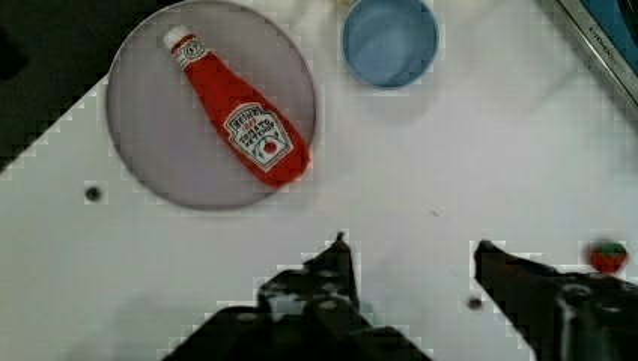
Q1. Does this frame include the round mauve-grey plate? Write 1 for yes and 0 for no.
A1. 1

Q2. Where in the image do you see a small blue bowl, and how far from the camera (in inches)? Not visible? Then just say missing.
A2. column 390, row 41, 22 in

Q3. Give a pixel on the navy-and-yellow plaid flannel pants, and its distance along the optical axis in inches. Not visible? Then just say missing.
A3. missing

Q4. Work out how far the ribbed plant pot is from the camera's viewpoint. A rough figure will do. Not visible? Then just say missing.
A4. missing

